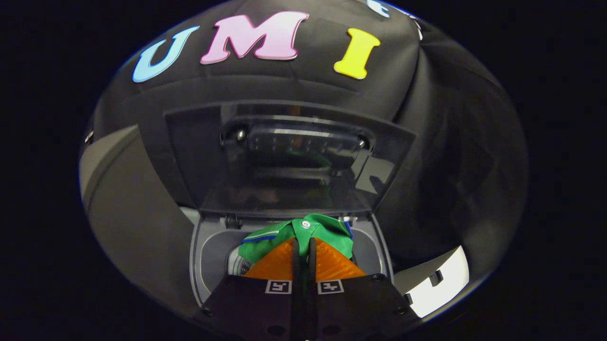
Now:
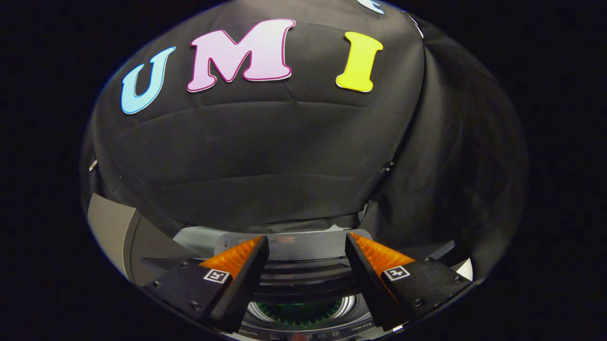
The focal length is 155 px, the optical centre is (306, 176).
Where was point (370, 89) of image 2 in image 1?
[363, 76]
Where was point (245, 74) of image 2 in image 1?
[256, 52]
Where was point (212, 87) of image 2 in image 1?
[224, 60]
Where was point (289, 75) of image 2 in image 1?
[294, 56]
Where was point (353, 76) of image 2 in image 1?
[349, 63]
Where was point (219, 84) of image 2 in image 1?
[231, 59]
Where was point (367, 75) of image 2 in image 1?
[362, 65]
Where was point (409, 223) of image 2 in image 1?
[394, 206]
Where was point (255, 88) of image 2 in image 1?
[262, 64]
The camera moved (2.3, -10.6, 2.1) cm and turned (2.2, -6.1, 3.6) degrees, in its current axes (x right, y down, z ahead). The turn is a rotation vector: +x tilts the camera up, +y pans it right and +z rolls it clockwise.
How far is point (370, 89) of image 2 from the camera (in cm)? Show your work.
In image 1: (363, 76)
Lens distortion: too large to triangulate
Depth ≈ 45.8 cm
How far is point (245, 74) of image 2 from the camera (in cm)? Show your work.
In image 1: (256, 52)
Lens distortion: too large to triangulate
Depth ≈ 35.1 cm
